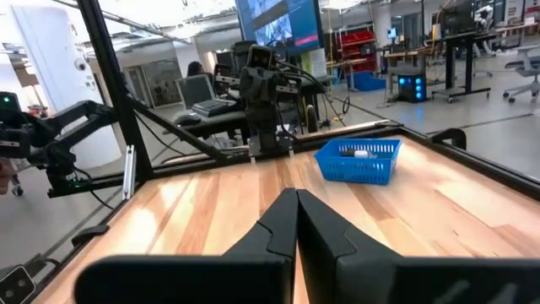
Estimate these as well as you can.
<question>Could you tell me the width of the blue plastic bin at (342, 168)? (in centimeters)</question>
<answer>14.2 centimeters</answer>
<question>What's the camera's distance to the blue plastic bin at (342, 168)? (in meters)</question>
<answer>0.529 meters</answer>
